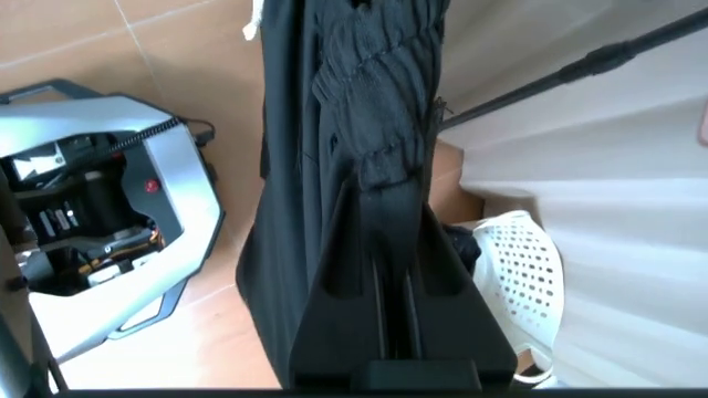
How far away does the point at <43, 210> sit from the point where this was shot? Use metres. Just the number.
0.723
Between the point at <96, 236> and the point at <105, 377>, what's closest to the camera?
point at <96, 236>
Find the distance between the point at <27, 72> and the camera. Use metres. Just the number.
0.938
What is the depth value of the point at <457, 102>? Use metres. Just the number.
1.164
Which one is closer up, the point at <186, 227> or the point at <231, 122>?
point at <186, 227>
Estimate the distance that separates the point at <186, 227> and the point at <43, 210>. Use metres. Just the number.
0.274
